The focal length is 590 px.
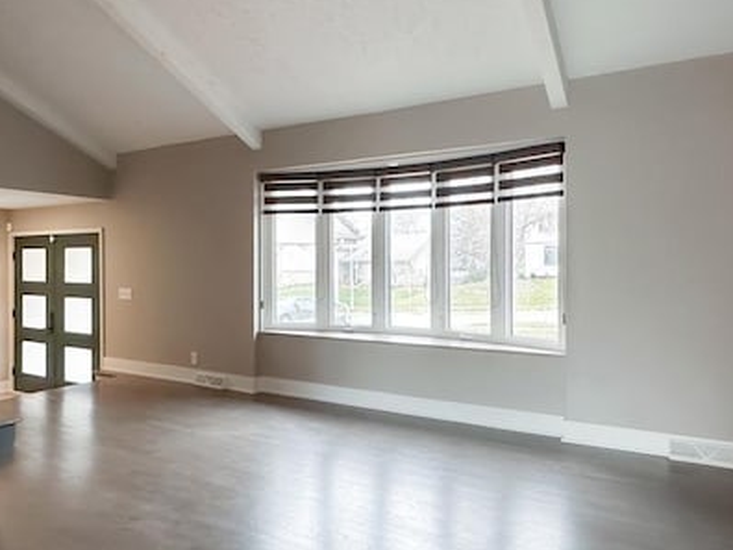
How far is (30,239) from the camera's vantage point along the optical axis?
7.89m

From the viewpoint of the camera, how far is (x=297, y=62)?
4735 millimetres

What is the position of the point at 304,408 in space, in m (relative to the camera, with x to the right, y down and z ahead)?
(-0.56, 1.21, 5.31)

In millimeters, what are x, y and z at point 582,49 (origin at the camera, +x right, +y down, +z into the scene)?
(1453, -1513, 3964)

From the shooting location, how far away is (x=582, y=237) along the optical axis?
4.25m

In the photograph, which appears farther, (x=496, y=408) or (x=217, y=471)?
(x=496, y=408)

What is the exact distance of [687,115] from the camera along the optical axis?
3.85m

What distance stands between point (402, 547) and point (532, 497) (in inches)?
37.6

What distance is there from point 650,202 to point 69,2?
459 centimetres

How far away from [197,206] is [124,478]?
136 inches

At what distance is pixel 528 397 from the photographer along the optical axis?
14.9ft

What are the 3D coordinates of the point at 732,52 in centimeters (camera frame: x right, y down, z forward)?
(231, -140, 370)

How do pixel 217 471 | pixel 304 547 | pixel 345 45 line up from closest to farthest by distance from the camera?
pixel 304 547, pixel 217 471, pixel 345 45

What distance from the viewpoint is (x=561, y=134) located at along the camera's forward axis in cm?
433

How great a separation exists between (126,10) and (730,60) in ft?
13.6

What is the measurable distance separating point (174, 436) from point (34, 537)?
1705 millimetres

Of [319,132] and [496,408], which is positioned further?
[319,132]

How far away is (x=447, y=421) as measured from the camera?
4.87 metres

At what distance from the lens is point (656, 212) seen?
156 inches

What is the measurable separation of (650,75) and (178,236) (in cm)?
481

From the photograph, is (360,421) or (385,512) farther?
(360,421)

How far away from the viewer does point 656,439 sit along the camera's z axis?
13.0 feet

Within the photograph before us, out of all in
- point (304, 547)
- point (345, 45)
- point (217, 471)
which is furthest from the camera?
point (345, 45)
